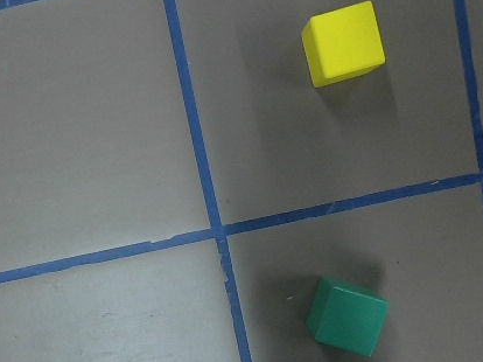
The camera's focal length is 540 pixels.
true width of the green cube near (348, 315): 6 cm.
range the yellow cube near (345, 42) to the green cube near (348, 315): 22 cm.
